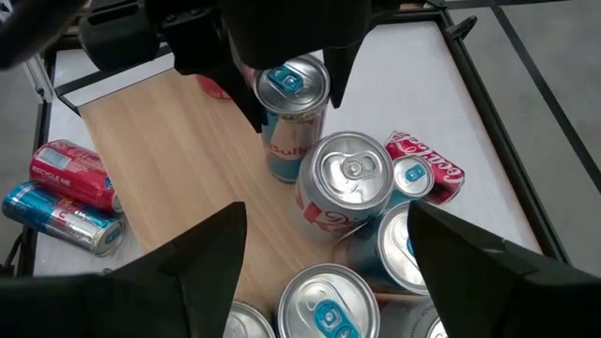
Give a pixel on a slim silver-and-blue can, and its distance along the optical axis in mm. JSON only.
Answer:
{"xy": [293, 113], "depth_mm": 192}

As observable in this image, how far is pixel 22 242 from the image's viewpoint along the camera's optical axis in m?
0.40

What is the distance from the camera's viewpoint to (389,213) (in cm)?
17.6

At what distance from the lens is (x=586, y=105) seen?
68.42 inches

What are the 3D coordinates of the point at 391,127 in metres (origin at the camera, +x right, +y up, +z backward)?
(0.157, 0.072, -0.526)

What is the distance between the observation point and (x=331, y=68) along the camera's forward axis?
195 mm

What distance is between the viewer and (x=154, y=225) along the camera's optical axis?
0.29m

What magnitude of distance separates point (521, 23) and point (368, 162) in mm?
2434

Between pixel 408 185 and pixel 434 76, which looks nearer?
pixel 408 185

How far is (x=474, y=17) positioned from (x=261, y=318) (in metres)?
0.69

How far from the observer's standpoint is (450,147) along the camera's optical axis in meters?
0.52

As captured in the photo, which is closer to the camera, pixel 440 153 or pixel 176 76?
pixel 176 76

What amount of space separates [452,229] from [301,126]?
0.447ft

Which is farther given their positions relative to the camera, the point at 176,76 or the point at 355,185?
the point at 176,76

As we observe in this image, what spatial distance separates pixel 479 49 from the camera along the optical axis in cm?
181.9

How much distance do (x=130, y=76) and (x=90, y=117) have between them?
0.200ft

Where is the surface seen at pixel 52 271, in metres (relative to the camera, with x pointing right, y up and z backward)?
(-0.326, -0.136, -0.395)

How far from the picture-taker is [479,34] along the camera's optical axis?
1870mm
